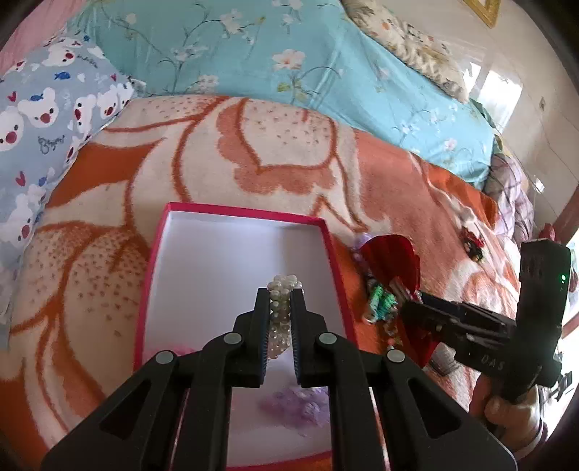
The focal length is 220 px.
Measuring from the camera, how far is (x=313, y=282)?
0.880 feet

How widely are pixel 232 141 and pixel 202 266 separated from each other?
9.50 inches

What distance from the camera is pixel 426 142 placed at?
52.3 centimetres

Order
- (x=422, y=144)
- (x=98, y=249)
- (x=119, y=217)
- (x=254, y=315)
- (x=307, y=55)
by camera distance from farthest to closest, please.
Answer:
(x=422, y=144), (x=307, y=55), (x=119, y=217), (x=98, y=249), (x=254, y=315)

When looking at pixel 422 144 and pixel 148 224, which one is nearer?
pixel 148 224

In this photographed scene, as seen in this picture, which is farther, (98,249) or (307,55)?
(307,55)

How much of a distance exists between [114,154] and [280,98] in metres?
0.352

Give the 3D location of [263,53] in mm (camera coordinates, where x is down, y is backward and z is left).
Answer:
(-366, -332, 30)

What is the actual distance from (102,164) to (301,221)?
34.2cm

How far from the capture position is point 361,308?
27.4 cm

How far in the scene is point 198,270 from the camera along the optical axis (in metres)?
0.235

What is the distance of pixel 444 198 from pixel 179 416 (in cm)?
68.6

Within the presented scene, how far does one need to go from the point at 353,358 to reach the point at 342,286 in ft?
0.611

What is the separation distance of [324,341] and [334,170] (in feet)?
1.312

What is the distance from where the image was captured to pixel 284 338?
0.369ft

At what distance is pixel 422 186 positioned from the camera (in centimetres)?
49.1

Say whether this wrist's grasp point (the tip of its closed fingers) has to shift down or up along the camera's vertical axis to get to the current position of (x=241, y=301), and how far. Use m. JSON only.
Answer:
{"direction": "down", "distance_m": 0.033}

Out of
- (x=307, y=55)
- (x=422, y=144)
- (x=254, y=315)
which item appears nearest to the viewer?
(x=254, y=315)

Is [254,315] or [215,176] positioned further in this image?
[215,176]

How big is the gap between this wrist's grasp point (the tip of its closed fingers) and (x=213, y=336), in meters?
0.110

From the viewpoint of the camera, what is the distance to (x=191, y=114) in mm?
364

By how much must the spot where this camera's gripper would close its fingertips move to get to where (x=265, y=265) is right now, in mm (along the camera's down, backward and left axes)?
(-1, -134, 15)

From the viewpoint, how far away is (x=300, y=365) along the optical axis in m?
0.066

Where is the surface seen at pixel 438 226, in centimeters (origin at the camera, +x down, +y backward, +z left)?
(-2.3, -40.6, -35.6)

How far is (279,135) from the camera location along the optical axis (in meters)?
0.411

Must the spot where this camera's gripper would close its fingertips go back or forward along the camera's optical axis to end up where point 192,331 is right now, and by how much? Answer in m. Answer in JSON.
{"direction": "forward", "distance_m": 0.063}

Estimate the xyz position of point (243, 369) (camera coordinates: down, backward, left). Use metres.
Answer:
(0.044, -0.065, 0.012)
